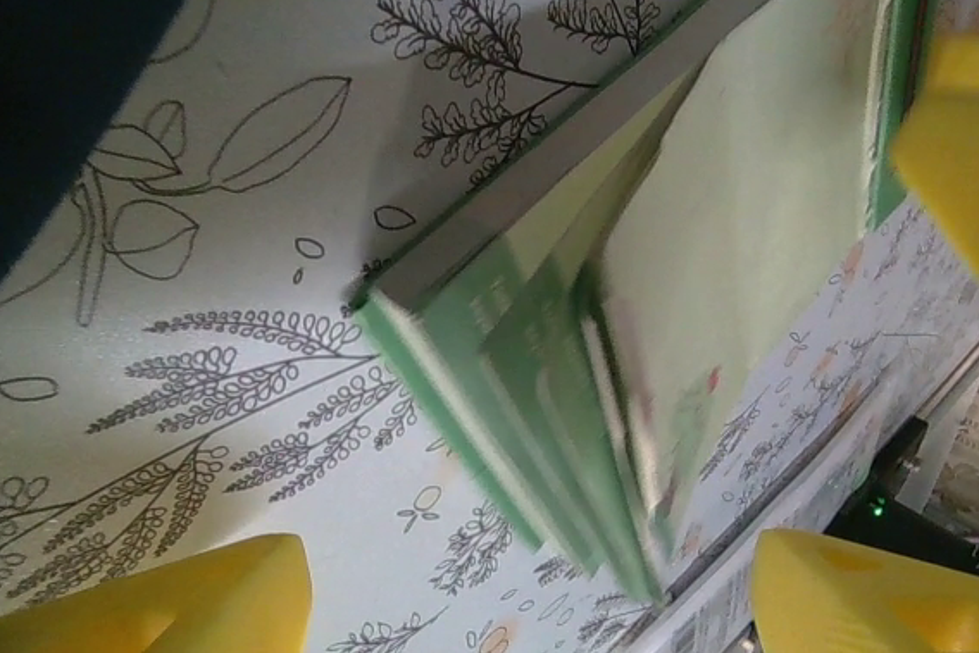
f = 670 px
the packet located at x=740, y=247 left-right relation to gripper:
right
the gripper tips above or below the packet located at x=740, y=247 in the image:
below
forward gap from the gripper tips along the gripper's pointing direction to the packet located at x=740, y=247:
60 millimetres
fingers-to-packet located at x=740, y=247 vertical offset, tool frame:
up by 25 millimetres
